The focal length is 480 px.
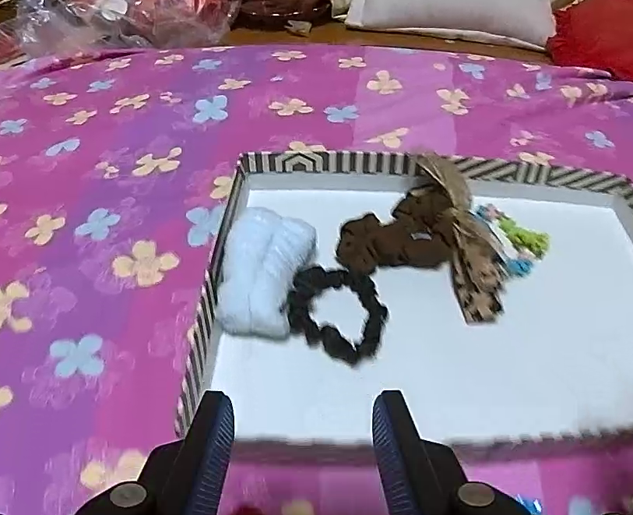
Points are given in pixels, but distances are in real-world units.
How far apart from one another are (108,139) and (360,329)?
0.342m

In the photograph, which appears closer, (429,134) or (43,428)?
(43,428)

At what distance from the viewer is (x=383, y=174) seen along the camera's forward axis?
1.188 feet

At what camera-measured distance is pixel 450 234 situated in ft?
0.993

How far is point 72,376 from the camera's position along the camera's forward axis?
0.845 ft

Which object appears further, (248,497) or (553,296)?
(553,296)

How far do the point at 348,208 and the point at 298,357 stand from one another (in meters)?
0.136

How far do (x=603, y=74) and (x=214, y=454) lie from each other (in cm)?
75.0

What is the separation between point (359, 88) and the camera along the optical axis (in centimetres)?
52.2

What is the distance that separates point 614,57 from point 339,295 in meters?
0.676

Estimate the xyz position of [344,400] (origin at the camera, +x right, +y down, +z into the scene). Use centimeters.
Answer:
(1.5, 7.7, 24.9)

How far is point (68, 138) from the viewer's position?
0.461 metres

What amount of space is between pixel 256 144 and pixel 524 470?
350 millimetres

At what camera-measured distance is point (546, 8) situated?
0.765 metres

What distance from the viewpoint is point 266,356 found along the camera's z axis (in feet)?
0.880

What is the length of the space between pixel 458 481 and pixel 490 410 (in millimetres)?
182

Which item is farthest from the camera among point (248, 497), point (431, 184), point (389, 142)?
point (389, 142)

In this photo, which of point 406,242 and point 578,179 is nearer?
point 406,242

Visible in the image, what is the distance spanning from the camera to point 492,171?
0.355 meters

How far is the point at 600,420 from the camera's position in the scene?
0.232 meters

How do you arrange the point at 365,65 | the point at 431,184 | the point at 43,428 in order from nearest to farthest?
1. the point at 43,428
2. the point at 431,184
3. the point at 365,65

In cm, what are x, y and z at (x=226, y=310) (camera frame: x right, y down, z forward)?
(-4.8, 2.9, 25.5)

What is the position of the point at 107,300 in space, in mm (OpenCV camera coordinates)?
(-140, 28, 300)
